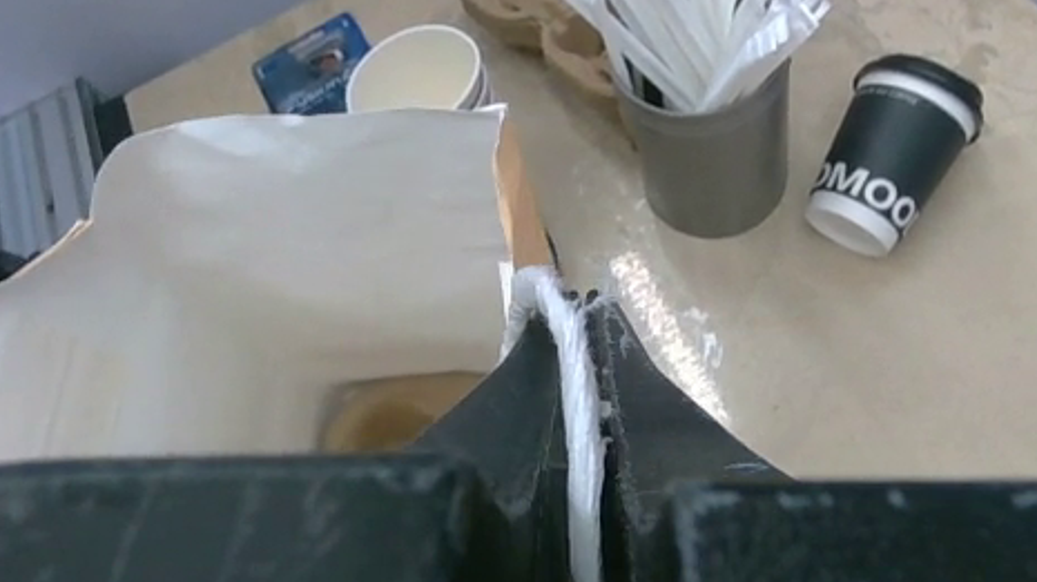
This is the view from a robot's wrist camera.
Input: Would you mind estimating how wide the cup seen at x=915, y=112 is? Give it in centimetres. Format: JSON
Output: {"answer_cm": 7.2}
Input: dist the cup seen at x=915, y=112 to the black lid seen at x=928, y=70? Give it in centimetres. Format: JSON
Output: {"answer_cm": 3.0}
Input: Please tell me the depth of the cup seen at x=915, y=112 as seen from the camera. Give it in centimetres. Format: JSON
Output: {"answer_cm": 55.8}
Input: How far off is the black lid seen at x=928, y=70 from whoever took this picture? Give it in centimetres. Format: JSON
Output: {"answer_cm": 56.3}
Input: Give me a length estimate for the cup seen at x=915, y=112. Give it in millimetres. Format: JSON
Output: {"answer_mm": 133}
